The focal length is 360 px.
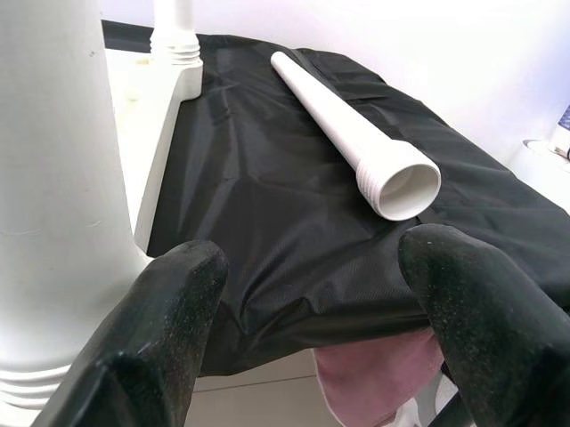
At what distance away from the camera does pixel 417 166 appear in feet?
0.69

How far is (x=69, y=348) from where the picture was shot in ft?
0.29

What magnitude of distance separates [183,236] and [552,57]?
3.110ft

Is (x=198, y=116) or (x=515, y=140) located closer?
(x=198, y=116)

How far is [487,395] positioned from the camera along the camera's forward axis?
66mm

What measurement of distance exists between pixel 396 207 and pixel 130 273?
6.80 inches

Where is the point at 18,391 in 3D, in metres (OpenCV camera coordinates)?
(-0.066, 0.046, 0.089)

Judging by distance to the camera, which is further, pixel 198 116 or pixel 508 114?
pixel 508 114

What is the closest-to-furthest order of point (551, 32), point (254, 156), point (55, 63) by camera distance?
point (55, 63), point (254, 156), point (551, 32)

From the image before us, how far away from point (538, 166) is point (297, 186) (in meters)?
0.90

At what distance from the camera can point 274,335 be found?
171mm

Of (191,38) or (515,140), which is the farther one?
(515,140)

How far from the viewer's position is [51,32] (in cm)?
6.0

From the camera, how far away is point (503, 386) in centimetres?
6.3

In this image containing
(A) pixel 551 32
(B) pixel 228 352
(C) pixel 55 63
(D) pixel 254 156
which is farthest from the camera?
(A) pixel 551 32

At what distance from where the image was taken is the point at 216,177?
0.24m

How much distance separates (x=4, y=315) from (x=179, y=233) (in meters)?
0.12

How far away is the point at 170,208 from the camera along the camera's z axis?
21.0 centimetres

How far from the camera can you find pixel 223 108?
0.35m

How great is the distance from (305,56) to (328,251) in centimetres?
45.5

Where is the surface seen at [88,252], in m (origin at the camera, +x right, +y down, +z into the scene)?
(-0.043, 0.010, 0.079)

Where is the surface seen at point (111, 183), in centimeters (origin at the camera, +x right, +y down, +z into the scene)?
(-3.9, -0.5, 8.1)
